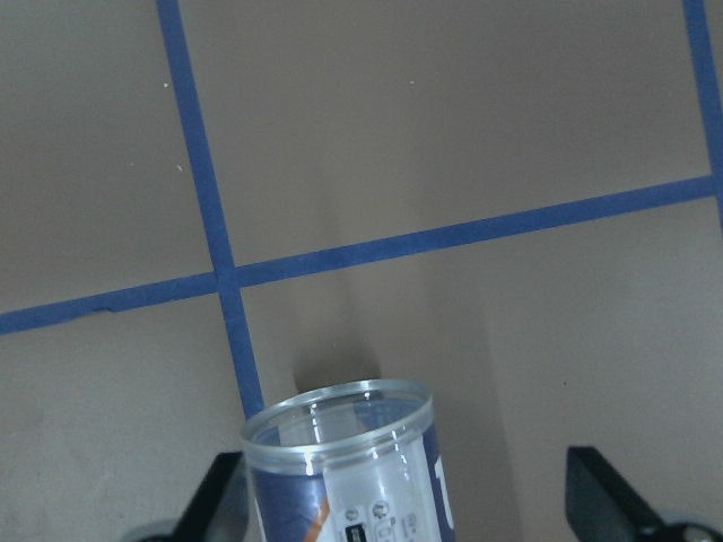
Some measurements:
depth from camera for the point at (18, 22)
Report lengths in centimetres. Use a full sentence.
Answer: The point at (18, 22) has a depth from the camera of 24.2cm.
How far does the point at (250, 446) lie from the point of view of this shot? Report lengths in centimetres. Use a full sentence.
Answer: Measured from the camera, the point at (250, 446) is 19.6cm away.
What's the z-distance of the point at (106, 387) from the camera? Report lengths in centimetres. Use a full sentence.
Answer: The camera's distance to the point at (106, 387) comes out to 24.8cm.
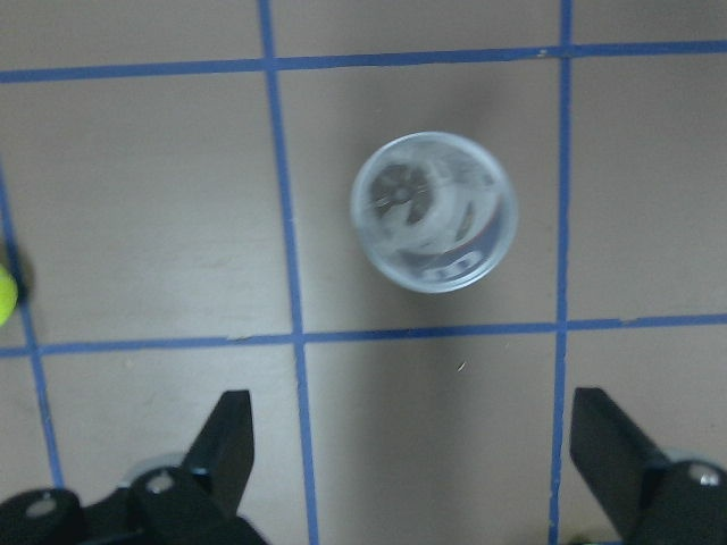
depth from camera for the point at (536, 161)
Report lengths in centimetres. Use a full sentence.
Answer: The point at (536, 161) has a depth from the camera of 45.8cm.
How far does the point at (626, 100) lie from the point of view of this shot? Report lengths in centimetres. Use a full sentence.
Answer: Measured from the camera, the point at (626, 100) is 44.9cm away.
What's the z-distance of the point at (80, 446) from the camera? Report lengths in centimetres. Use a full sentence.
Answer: The camera's distance to the point at (80, 446) comes out to 50.2cm.
